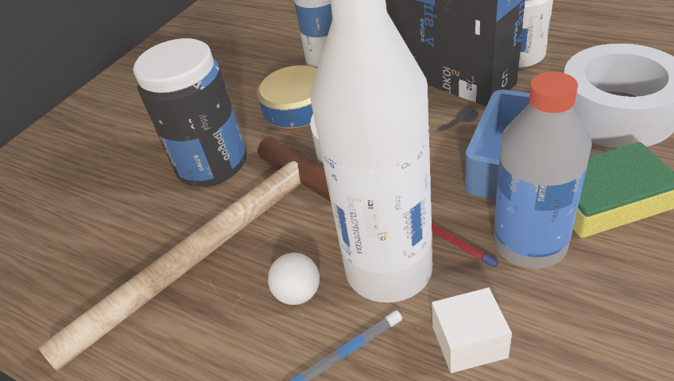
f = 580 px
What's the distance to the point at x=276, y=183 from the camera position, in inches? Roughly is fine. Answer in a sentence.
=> Its depth is about 22 inches.
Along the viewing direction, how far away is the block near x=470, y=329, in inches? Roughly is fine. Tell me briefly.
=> Somewhere near 16 inches.
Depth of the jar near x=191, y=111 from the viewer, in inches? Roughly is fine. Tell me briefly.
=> Estimated at 21 inches.
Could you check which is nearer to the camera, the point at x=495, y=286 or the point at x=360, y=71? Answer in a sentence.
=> That would be the point at x=360, y=71.
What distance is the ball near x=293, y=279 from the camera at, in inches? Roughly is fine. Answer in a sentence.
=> It's about 18 inches away.
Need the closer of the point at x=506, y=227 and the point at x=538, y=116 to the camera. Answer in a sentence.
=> The point at x=538, y=116 is closer.
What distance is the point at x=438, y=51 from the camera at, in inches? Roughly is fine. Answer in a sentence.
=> The depth is 25 inches.
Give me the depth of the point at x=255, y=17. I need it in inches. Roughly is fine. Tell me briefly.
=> About 34 inches.
